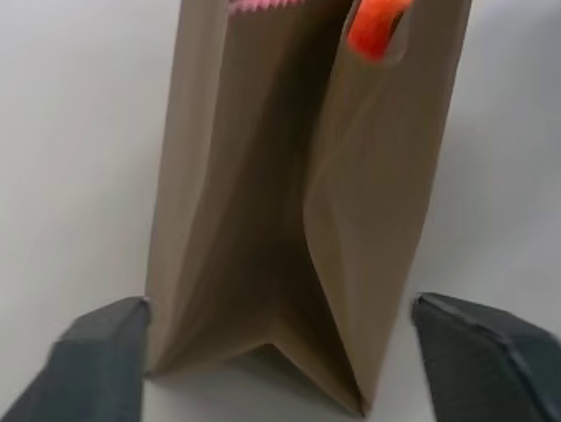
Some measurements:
In terms of distance to the camera, between the spot at (x=425, y=323) and the spot at (x=490, y=377) the larger belongs to the spot at (x=425, y=323).
Going straight from the spot at (x=553, y=346) to the spot at (x=92, y=369) covers 0.05 meters.
From the viewpoint of this photo, the spot at (x=92, y=369) is 0.07 meters away.
The depth of the spot at (x=483, y=336) is 0.08 meters.
The vector from the spot at (x=490, y=321) to the spot at (x=425, y=323) has a length of 0.02 meters.
In camera coordinates, the spot at (x=520, y=396) has a depth of 0.07 meters.
From the spot at (x=520, y=396) to the spot at (x=483, y=336) it is 0.01 meters.
